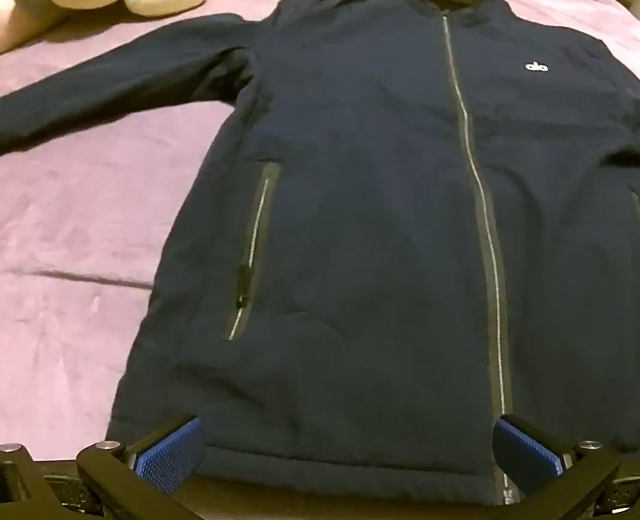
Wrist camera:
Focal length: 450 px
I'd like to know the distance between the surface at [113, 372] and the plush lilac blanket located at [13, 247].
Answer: ~0.177 m
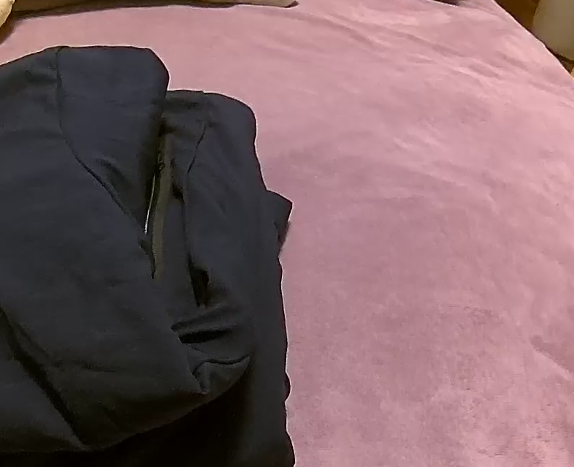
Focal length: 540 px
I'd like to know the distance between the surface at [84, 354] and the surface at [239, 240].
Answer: ~0.104 m
